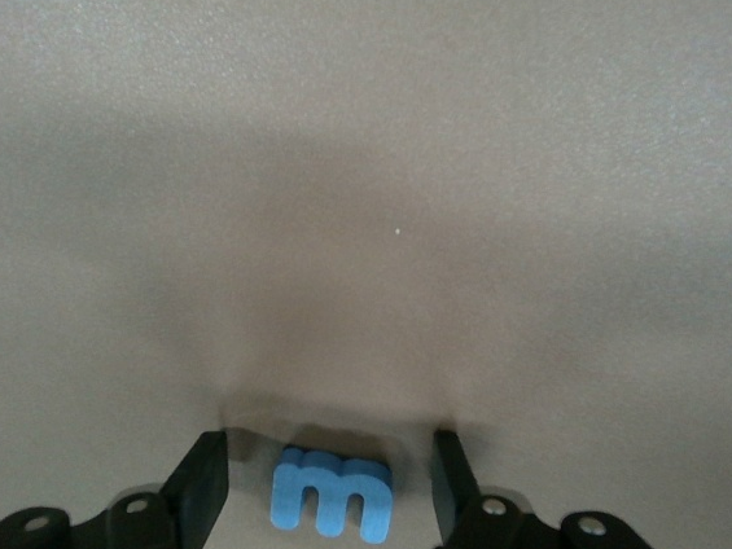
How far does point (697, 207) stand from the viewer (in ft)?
0.42

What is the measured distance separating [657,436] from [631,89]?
96 mm

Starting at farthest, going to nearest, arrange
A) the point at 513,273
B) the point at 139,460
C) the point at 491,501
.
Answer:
the point at 139,460 > the point at 513,273 > the point at 491,501

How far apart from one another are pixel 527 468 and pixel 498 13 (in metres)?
0.12

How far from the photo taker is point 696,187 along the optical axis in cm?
12.7

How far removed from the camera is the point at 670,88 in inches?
4.81

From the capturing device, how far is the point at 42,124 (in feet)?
0.44

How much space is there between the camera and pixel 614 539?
0.325 ft

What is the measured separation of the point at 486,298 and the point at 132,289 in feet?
0.33

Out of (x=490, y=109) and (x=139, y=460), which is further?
(x=139, y=460)

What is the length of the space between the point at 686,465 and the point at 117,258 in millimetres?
174

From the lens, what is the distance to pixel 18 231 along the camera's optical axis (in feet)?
0.46

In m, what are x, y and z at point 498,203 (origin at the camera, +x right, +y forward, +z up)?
(0.034, 0.131, 0.018)

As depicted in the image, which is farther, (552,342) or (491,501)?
(552,342)

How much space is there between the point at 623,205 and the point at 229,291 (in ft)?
0.35

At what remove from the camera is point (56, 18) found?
127 millimetres

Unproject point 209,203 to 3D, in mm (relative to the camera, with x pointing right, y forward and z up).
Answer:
(-42, 135, 19)

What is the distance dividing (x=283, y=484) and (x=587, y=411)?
90 millimetres

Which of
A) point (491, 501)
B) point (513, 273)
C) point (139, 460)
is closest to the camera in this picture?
point (491, 501)

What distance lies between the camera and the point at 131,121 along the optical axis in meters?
0.13

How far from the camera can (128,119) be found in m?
0.13

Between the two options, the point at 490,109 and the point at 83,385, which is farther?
the point at 83,385

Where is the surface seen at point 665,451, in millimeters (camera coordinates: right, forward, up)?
(86, 144, -51)
